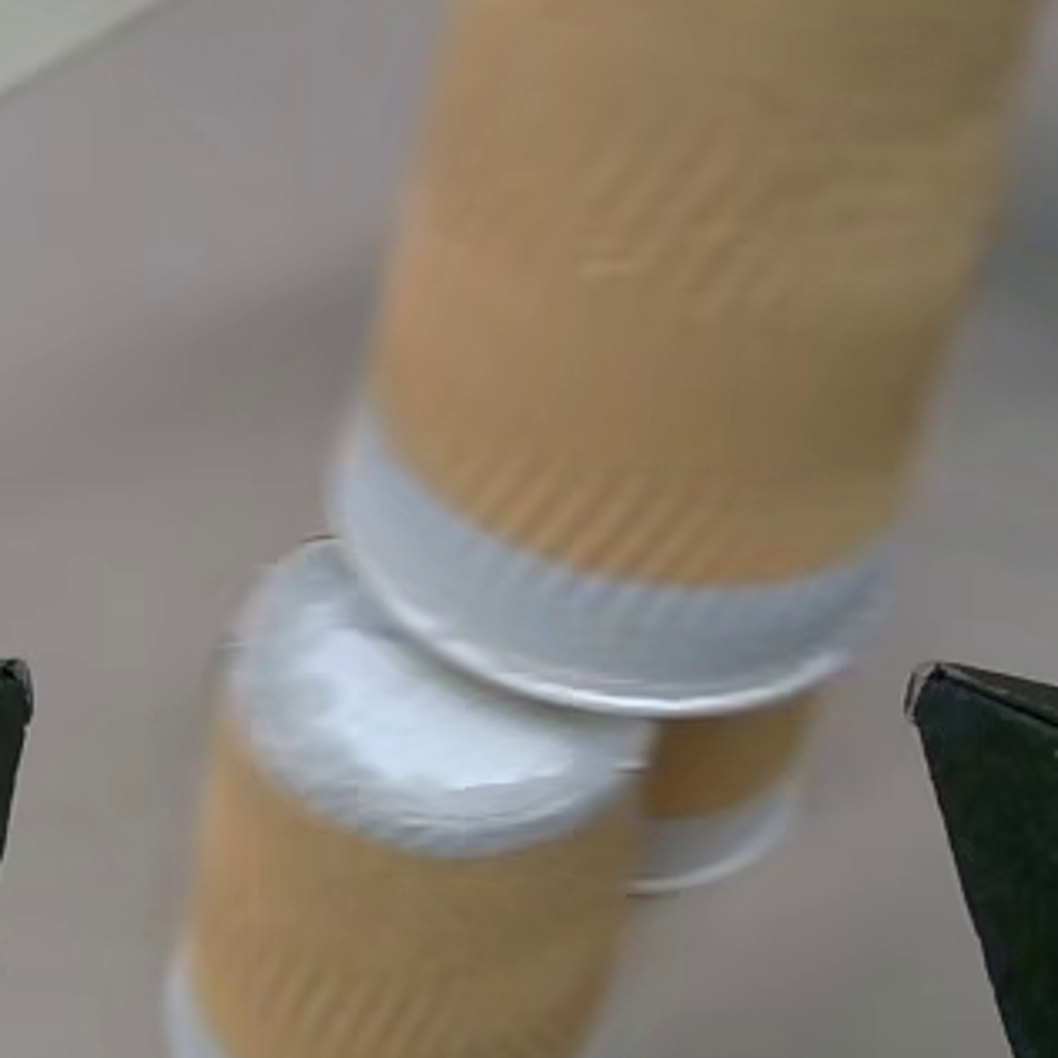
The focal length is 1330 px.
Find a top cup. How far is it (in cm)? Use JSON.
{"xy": [711, 252], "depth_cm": 12.6}
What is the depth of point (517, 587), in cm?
15.1
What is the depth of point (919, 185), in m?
0.125
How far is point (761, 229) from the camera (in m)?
0.124
